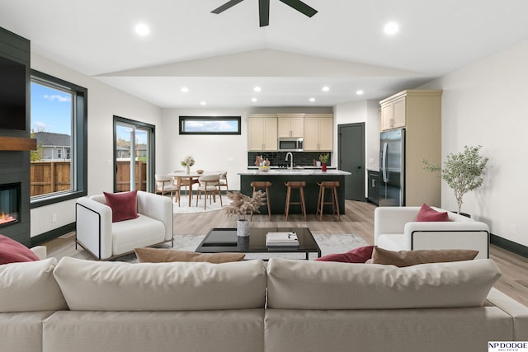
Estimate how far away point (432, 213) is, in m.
3.17
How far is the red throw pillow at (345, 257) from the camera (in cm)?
150.1
